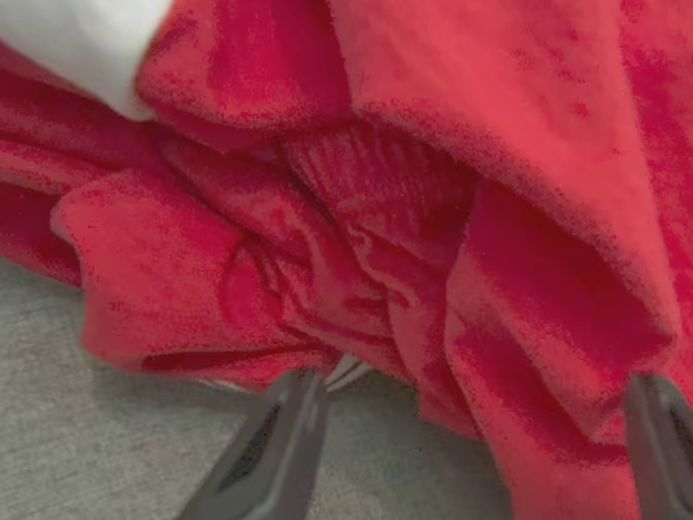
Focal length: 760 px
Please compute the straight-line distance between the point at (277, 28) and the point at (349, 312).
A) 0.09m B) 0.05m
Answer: B
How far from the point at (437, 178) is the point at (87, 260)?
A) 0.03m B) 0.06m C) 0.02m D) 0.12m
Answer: B
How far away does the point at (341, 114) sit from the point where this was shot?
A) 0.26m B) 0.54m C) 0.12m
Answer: C
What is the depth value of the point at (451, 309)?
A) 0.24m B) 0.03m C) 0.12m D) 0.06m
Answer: C
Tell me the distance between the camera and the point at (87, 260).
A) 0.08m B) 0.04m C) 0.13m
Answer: C
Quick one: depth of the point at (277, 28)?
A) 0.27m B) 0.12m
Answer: B
